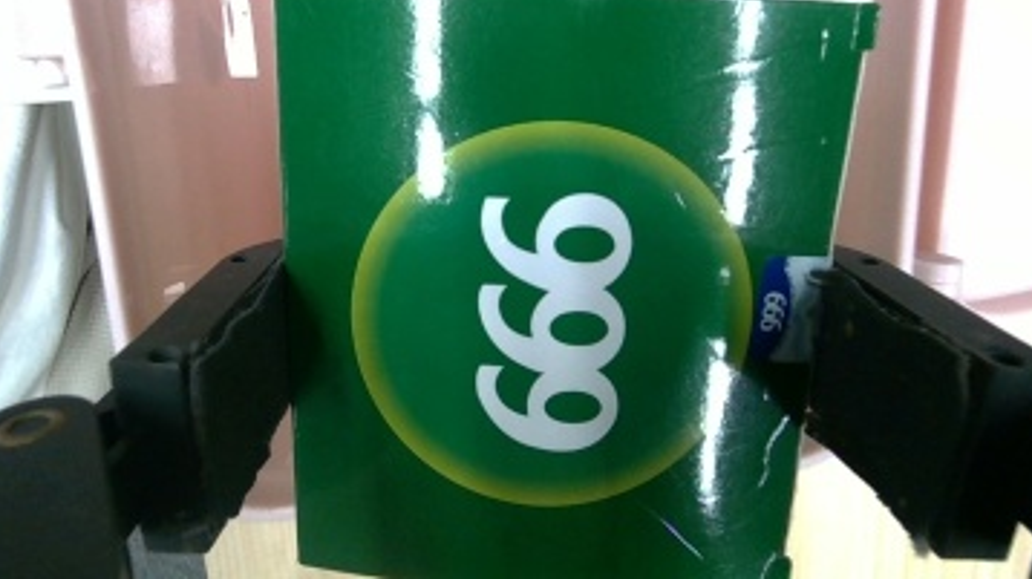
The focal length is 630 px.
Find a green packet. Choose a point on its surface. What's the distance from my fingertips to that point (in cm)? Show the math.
Where the fingertips would meet: pixel (535, 269), depth ~ 11.2 cm
Green packet: pixel (566, 148), depth ~ 7.6 cm
Forward = object depth - fingertip depth = 7.6 - 11.2 = -3.6 cm
Right of the fingertips ~ 0.1 cm
Down from the fingertips ~ -1.7 cm
Straight-line distance = sqrt(forward**2 + right**2 + down**2) = sqrt((-3.6)**2 + 0.1**2 + (-1.7)**2) = 4.0 cm
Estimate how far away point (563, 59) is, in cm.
7.4
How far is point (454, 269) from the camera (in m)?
0.080
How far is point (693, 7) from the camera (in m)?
0.072
